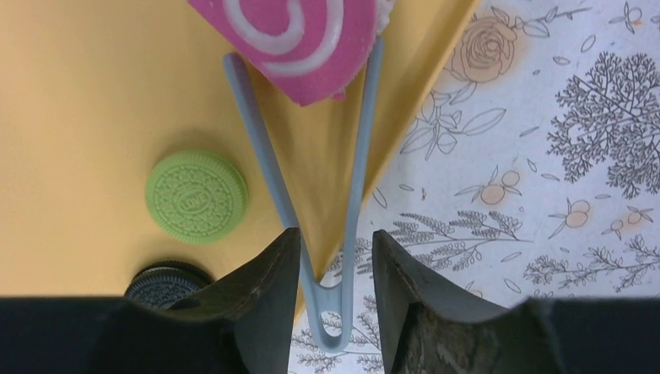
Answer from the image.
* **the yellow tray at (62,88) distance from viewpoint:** 15.6 centimetres
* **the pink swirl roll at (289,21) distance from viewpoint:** 11.6 centimetres
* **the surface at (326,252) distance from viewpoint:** 18.1 centimetres
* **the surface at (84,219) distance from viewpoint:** 17.6 centimetres
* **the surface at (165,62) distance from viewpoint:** 15.3 centimetres
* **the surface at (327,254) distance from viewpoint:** 18.1 centimetres
